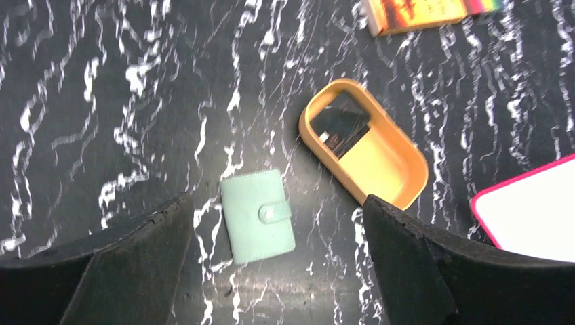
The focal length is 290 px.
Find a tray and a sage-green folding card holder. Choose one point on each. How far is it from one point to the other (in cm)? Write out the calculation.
Tray: pixel (380, 167), depth ~ 42.5 cm
Sage-green folding card holder: pixel (254, 203), depth ~ 35.9 cm
Gap in the image plane ~ 18.1 cm
Depth gap = 42.5 - 35.9 = 6.6 cm
Straight-line distance = sqrt(gap in the image plane**2 + depth gap**2) = sqrt(18.1**2 + 6.6**2) = 19.3 cm
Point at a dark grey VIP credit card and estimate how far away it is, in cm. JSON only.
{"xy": [340, 126], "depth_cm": 39.7}
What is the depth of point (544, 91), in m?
0.531
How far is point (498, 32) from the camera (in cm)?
52.7
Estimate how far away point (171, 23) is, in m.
0.392
